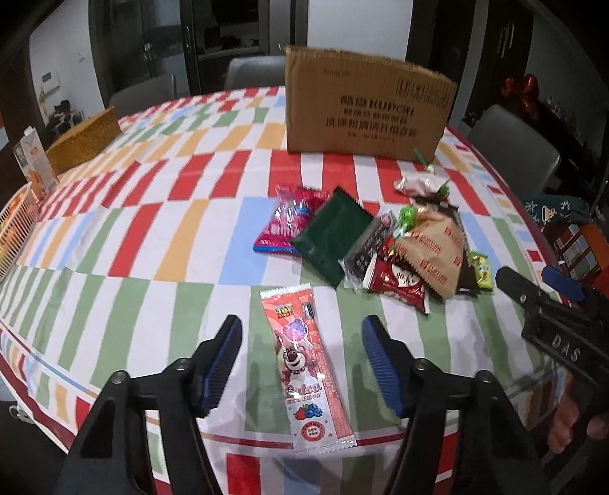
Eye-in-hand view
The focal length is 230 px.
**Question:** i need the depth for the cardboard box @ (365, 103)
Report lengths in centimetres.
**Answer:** 24.4 cm

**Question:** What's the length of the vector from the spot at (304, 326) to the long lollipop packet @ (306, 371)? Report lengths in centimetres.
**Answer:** 3.4 cm

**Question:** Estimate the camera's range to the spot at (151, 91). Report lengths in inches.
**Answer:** 22.3 in

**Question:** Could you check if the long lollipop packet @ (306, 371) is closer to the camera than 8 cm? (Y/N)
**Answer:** N

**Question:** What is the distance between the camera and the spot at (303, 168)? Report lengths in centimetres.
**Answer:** 29.3 cm

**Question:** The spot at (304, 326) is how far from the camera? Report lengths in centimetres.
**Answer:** 16.3 cm

